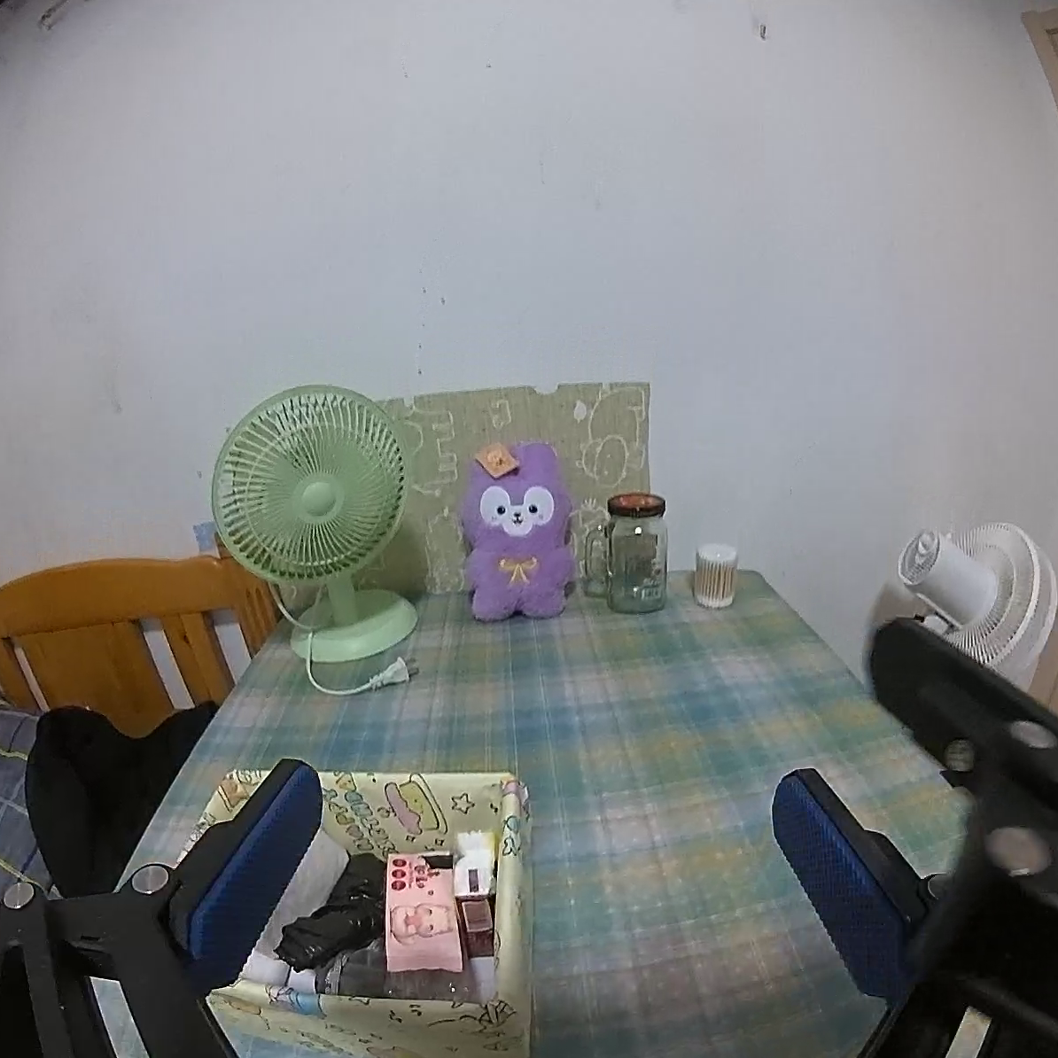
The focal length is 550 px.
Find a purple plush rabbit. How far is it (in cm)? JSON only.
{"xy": [520, 567], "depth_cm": 66.3}
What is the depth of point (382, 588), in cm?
77.7
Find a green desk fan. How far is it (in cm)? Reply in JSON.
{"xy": [308, 475], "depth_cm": 49.3}
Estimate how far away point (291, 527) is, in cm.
50.3
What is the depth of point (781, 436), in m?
0.720
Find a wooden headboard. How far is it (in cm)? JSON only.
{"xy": [102, 659], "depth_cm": 75.6}
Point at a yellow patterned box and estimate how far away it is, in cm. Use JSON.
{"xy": [383, 815], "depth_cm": 31.4}
